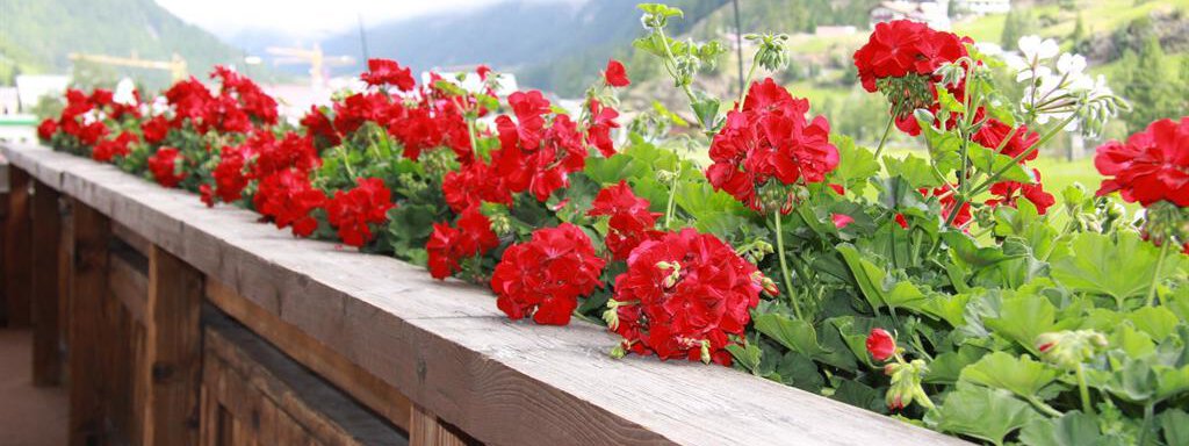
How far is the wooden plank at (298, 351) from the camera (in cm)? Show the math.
Opposite edges: (205, 282), (410, 417)
True size: about 33.9 cm
Apparent size = sqrt((410 - 205)^2 + (417 - 282)^2) = 245 px
Focal length: about 1110 px
Distance from the camera = focal length * true size / apparent size = 1110 * 33.9 / 245 = 153.6 cm
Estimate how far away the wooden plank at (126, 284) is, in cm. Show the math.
Opposite edges: (112, 254), (145, 323)
True size: about 18.9 cm
Apparent size = sqrt((145 - 112)^2 + (323 - 254)^2) = 76 px
Distance from the camera = focal length * true size / apparent size = 1110 * 18.9 / 76 = 276.0 cm
